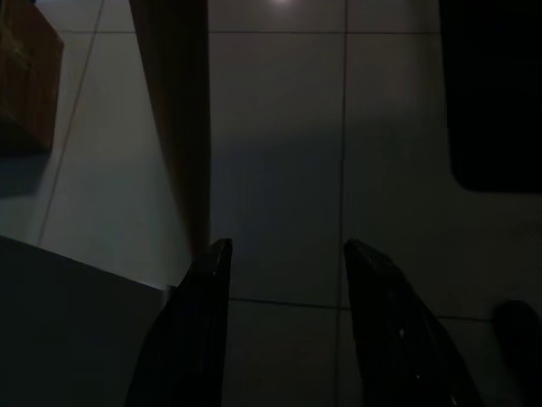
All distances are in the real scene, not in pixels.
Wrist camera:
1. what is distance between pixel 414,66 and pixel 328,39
7.8 inches
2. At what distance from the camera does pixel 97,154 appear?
33.9 inches
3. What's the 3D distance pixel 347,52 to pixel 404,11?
6.6 inches
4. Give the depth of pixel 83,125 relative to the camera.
34.3 inches
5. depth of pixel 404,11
35.1 inches
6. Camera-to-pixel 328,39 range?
34.9 inches
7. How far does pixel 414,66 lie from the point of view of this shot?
33.5 inches
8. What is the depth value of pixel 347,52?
34.4 inches
